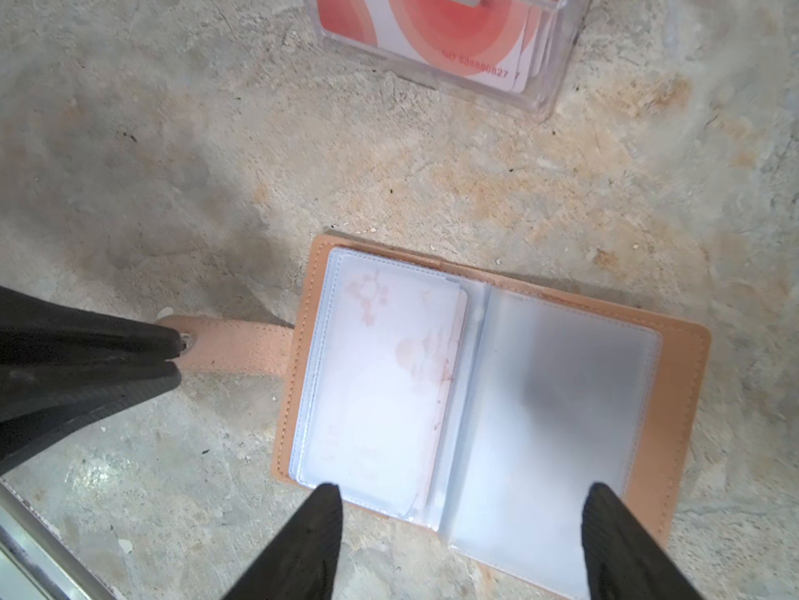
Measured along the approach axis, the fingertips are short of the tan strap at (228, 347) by 9.3 cm.
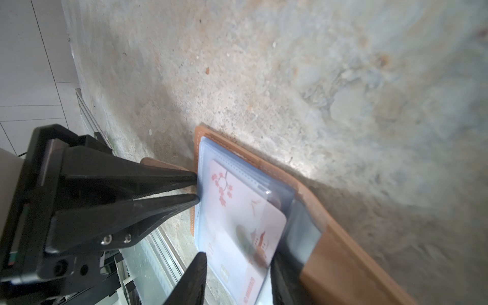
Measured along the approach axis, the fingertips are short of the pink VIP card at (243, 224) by 1.8 cm.
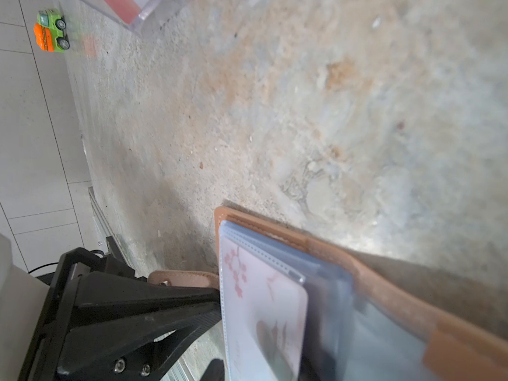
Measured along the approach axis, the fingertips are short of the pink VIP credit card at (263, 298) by 1.8 cm.
